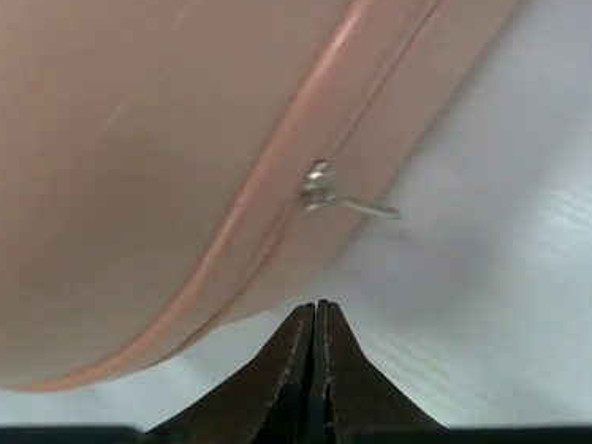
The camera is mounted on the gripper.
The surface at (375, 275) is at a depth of 28 cm.
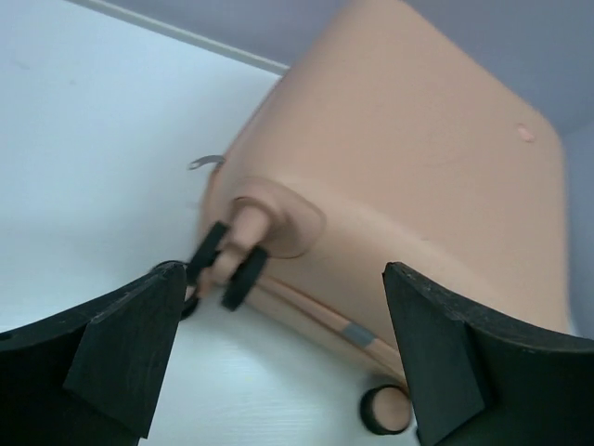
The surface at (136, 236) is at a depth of 42 cm.
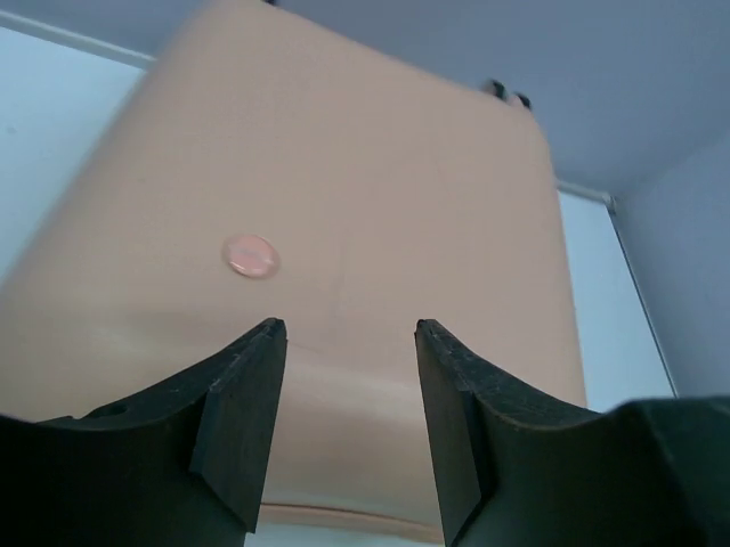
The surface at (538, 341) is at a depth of 31 cm.
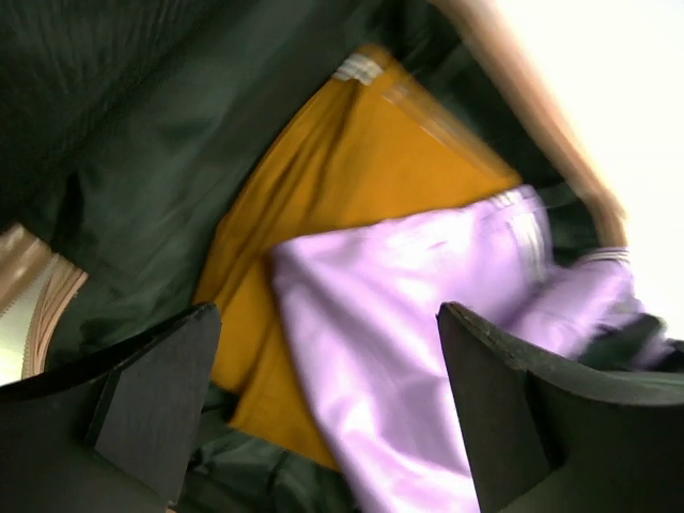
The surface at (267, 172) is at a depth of 31 cm.
